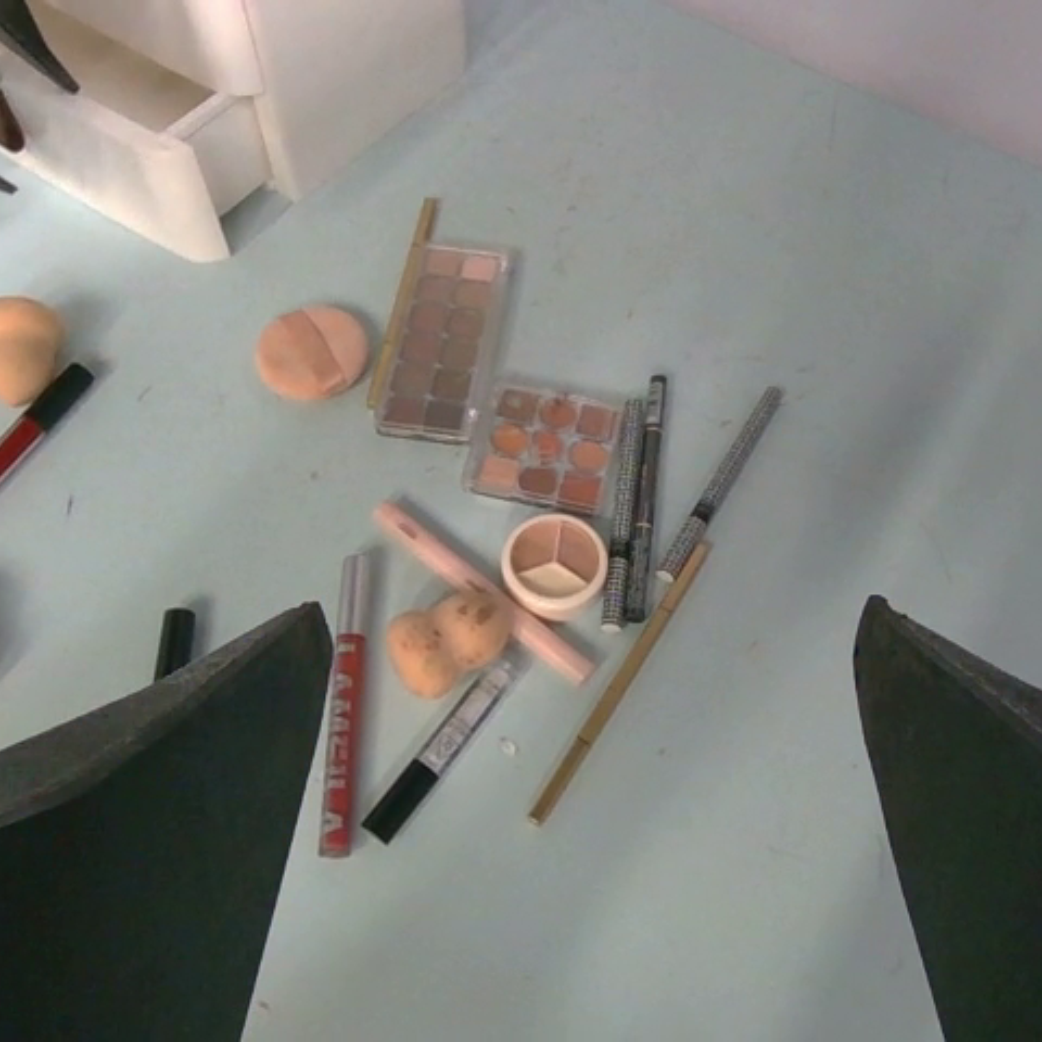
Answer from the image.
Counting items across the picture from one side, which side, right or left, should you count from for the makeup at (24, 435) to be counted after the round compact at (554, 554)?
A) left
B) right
B
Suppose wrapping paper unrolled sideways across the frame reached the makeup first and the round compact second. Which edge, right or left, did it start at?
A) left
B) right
A
